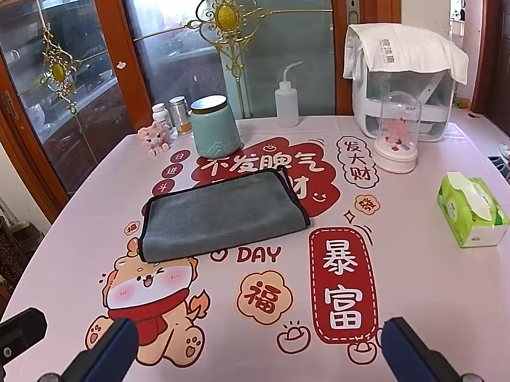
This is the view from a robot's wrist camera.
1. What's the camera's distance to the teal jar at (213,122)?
Roughly 621 mm from the viewpoint.
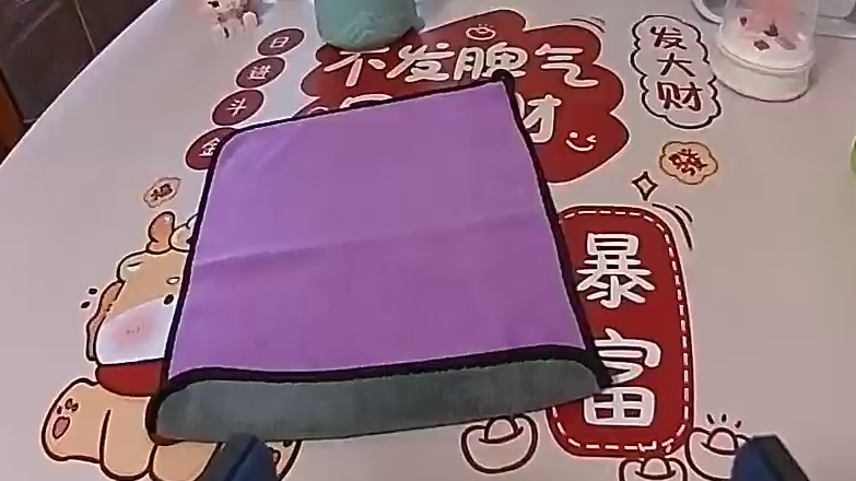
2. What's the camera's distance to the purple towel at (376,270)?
Roughly 477 mm from the viewpoint.
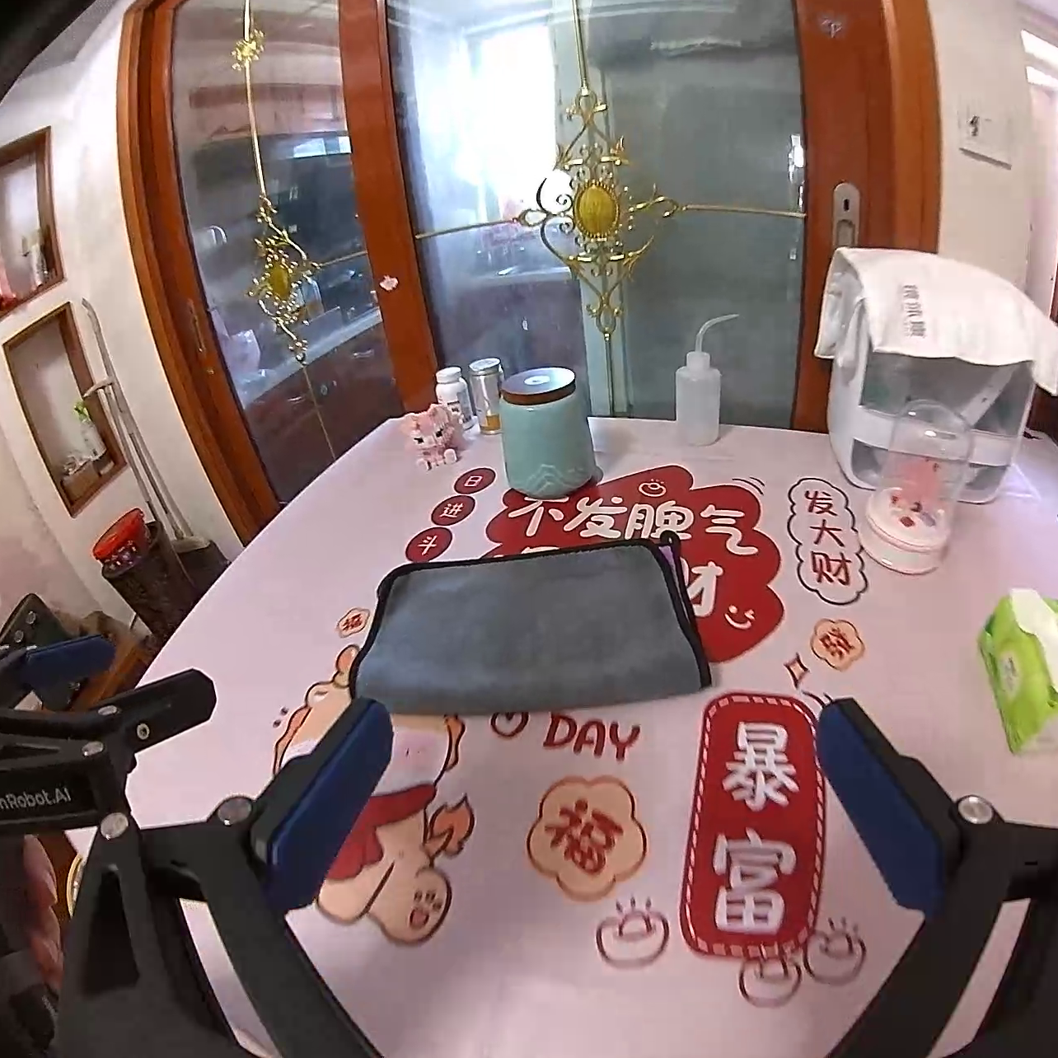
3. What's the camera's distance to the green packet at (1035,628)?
Roughly 304 mm from the viewpoint.
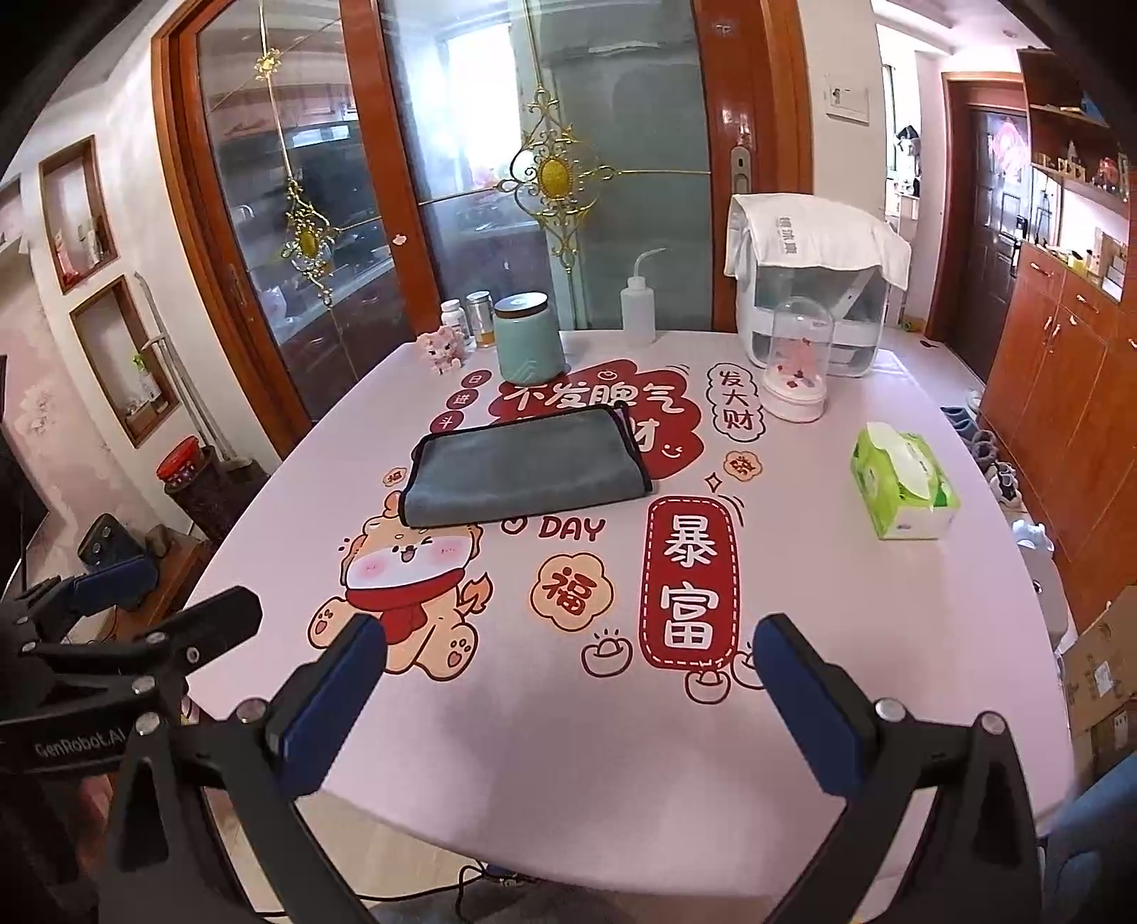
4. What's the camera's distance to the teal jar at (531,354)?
Roughly 672 mm from the viewpoint.
